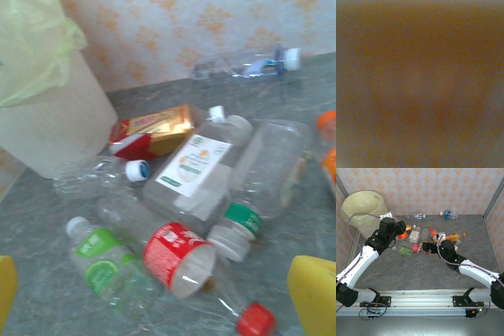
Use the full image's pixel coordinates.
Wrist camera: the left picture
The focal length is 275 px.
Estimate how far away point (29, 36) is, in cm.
38.2
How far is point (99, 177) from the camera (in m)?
0.41
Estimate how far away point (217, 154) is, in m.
0.33
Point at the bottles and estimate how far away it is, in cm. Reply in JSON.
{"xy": [267, 168], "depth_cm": 28.6}
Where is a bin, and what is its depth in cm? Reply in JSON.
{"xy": [57, 119], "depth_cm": 46.4}
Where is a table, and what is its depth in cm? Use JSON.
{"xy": [29, 234], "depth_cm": 48.1}
